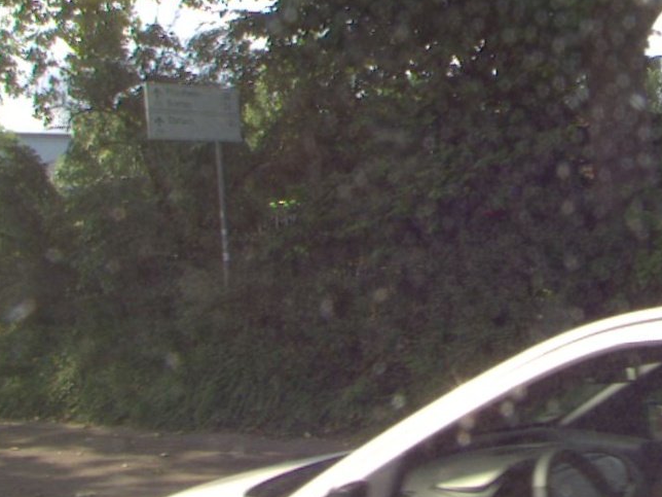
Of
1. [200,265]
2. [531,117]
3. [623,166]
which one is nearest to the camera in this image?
[623,166]

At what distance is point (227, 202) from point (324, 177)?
3.49 m

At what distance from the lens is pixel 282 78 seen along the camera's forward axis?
12224 mm

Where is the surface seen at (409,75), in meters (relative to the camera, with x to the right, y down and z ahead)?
(0.76, -1.55, 9.51)

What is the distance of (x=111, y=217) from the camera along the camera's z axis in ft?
41.6

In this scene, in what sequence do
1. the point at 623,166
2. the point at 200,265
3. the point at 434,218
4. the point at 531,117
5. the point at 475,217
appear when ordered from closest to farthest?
the point at 623,166, the point at 531,117, the point at 434,218, the point at 475,217, the point at 200,265

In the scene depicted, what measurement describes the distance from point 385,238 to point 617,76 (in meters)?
2.67

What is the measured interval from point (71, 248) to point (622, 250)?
7461 millimetres

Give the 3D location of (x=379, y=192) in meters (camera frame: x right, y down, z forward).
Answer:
(0.48, -0.49, 9.48)

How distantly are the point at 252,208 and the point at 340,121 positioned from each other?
264 centimetres

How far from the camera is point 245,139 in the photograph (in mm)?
12869

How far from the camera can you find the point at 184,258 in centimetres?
1205

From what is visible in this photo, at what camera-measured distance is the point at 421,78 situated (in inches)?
367

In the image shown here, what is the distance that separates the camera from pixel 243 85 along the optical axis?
40.1 ft

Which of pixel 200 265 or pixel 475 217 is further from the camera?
pixel 200 265

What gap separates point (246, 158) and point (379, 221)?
2.10m

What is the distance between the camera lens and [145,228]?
41.1 ft

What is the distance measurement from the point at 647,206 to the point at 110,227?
6.71m

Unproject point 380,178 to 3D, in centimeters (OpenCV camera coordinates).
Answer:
(51, -65, 988)

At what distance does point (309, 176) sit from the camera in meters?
11.0

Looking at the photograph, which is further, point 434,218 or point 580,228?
point 434,218

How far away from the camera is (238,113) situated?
1090cm
